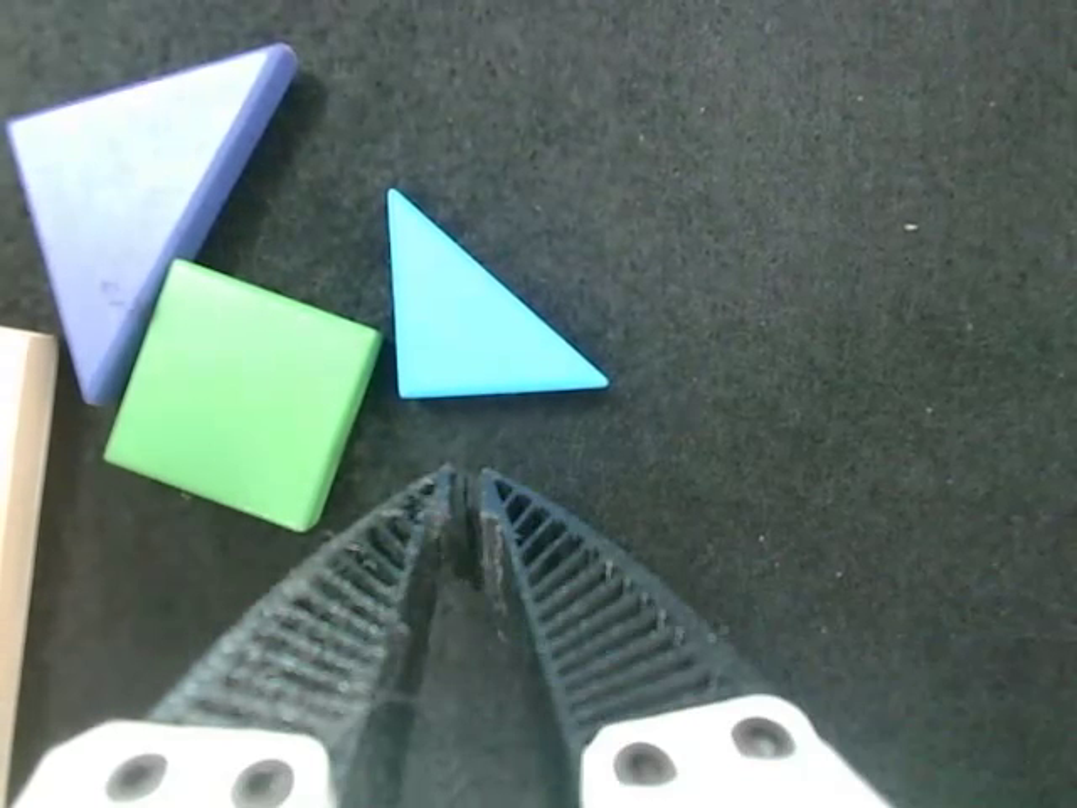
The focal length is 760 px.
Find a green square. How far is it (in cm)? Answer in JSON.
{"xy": [246, 391], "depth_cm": 13.0}
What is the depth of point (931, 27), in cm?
13.6
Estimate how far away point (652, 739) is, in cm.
7.5
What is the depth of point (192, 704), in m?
0.081
